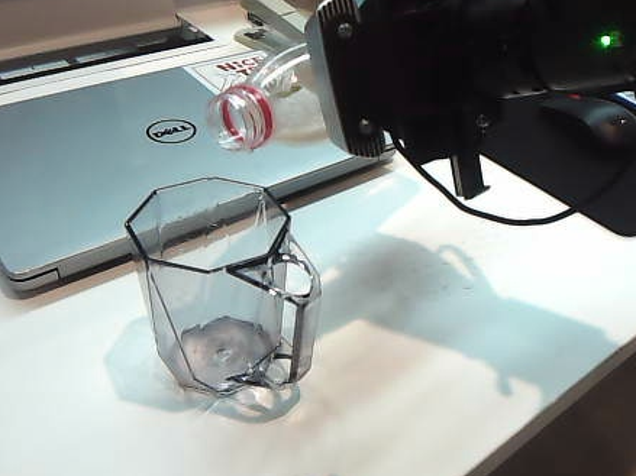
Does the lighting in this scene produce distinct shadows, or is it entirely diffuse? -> It produces distinct shadows.
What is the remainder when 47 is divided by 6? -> The remainder is 5.
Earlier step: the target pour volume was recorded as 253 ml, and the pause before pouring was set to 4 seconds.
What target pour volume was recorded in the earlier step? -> 253 ml
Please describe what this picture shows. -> A robotic gripper holds a clear bottle tilted near a transparent faceted vessel on a white table, with a closed laptop behind it.
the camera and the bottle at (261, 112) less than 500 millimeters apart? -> yes
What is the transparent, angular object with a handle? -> It is a clear plastic mug or pitcher with faceted sides.
